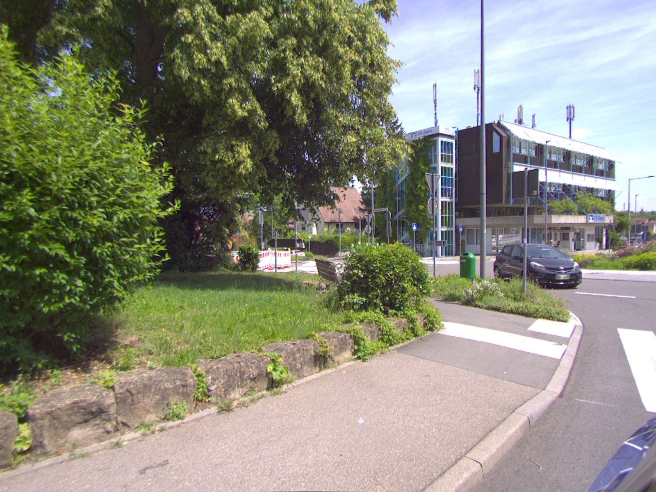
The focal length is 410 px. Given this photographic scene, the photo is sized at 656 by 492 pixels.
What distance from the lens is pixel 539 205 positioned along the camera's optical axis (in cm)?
4932

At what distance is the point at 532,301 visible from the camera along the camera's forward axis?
898cm

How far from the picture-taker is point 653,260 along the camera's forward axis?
62.3ft

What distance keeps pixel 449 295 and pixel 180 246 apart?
997 cm

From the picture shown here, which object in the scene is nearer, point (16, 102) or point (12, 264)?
point (12, 264)

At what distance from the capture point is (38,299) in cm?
299

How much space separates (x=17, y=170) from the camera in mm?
2819

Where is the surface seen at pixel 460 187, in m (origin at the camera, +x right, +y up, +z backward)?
(14.84, 6.30, -46.57)

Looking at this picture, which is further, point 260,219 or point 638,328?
point 260,219

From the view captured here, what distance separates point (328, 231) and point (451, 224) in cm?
1933

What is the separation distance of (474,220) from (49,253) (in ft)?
147

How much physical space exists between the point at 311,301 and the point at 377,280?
135 centimetres

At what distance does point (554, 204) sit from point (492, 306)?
119ft

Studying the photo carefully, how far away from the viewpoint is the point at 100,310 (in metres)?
5.15

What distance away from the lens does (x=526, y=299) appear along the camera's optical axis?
9.14m

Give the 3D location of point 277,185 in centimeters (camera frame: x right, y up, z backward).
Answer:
(-106, 120, -839)

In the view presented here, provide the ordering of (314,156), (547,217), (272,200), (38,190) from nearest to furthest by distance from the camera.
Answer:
(38,190) < (314,156) < (272,200) < (547,217)

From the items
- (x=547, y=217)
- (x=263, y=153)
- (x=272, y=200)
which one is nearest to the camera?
(x=263, y=153)

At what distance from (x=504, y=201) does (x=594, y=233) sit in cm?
1382

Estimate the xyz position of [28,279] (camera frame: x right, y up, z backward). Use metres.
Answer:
(-2.19, -0.23, -2.87)

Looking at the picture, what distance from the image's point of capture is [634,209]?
211ft

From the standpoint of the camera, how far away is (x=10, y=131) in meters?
2.85

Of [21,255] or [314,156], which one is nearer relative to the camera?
[21,255]
